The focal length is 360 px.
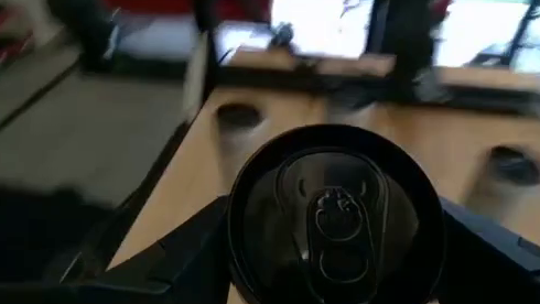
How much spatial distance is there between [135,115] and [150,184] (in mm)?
1701

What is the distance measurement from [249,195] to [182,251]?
0.088ft

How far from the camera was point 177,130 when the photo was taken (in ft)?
2.02

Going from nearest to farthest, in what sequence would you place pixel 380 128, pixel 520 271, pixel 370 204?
pixel 520 271, pixel 370 204, pixel 380 128

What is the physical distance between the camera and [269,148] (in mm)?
97

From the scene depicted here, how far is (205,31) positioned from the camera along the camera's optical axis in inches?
24.81

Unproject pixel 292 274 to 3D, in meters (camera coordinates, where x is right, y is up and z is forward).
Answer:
(0.005, -0.029, 0.085)

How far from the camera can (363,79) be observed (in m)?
0.70

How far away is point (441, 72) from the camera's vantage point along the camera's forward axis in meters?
0.72

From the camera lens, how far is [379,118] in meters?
0.62

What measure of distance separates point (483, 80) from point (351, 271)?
751 mm

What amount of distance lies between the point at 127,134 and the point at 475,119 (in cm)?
175.1

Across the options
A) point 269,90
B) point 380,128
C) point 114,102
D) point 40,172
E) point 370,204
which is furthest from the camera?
point 114,102

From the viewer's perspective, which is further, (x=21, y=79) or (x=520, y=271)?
(x=21, y=79)

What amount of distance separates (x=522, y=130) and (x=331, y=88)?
342mm

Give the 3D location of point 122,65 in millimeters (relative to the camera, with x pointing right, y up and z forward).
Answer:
(-300, 178, 752)

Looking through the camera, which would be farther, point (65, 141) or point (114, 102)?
point (114, 102)

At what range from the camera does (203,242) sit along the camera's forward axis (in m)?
0.08

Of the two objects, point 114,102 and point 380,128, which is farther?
point 114,102

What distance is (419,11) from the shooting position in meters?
0.54

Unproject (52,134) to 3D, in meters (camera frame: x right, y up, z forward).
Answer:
(-1.154, 0.091, 1.974)

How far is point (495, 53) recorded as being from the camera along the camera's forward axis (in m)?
2.38

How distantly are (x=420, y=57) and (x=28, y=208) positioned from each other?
693mm
